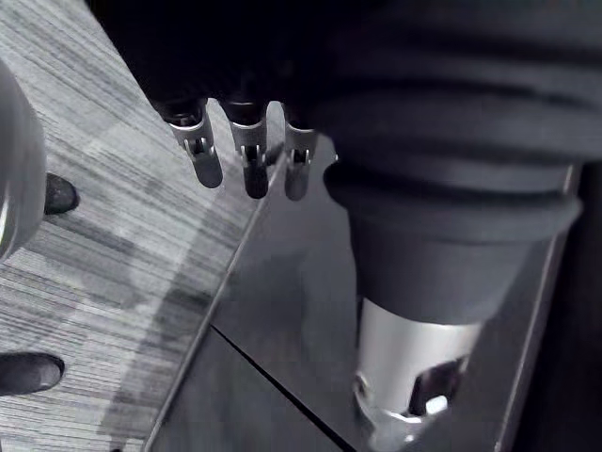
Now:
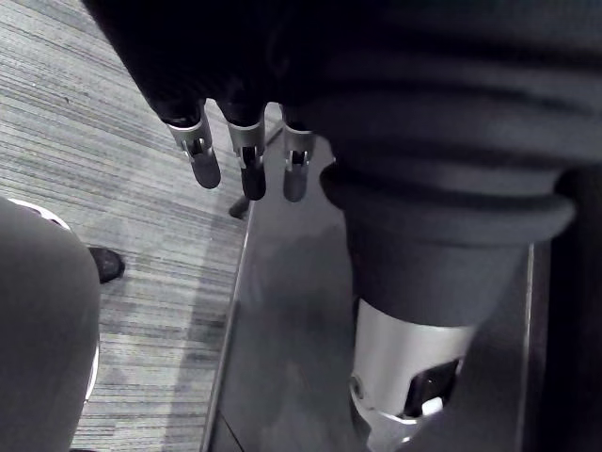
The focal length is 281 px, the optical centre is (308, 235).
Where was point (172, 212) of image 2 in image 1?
hidden
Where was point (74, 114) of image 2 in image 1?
hidden
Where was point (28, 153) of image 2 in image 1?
[72, 44]
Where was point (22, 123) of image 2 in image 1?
[74, 15]
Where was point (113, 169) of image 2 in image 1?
hidden
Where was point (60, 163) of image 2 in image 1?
[100, 65]
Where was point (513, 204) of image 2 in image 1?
on the gripper
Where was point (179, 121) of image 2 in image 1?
on the gripper
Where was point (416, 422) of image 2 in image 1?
on the gripper
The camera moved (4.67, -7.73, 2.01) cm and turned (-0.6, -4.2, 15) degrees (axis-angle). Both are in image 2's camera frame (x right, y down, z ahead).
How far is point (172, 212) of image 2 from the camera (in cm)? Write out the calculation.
Same point in image 1: hidden, so can't triangulate
Depth by eye ≈ 59.7 cm
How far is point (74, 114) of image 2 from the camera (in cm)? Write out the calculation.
Same point in image 1: hidden, so can't triangulate
Depth by eye ≈ 52.3 cm
